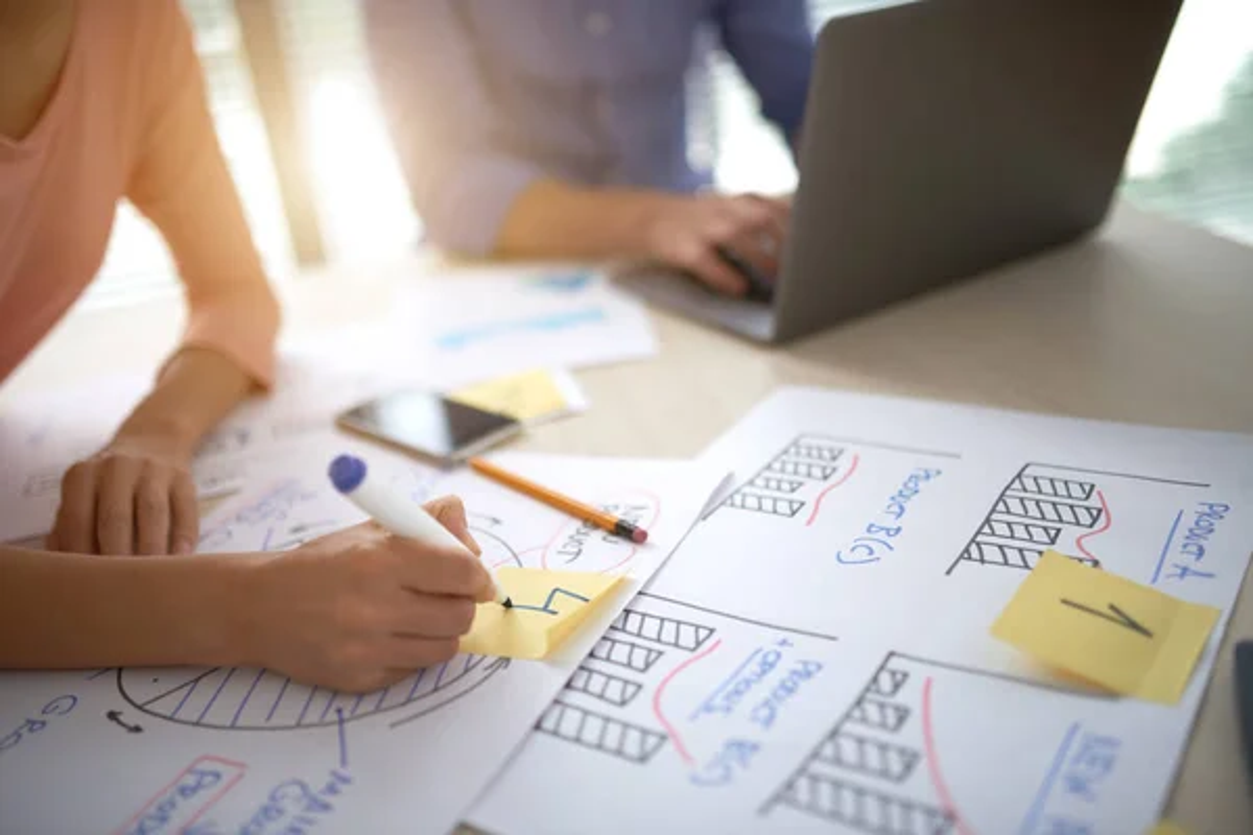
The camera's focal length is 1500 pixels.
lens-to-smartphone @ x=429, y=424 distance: 32 in
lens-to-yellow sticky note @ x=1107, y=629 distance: 23 in
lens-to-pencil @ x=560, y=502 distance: 28 in
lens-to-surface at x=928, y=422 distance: 30 in
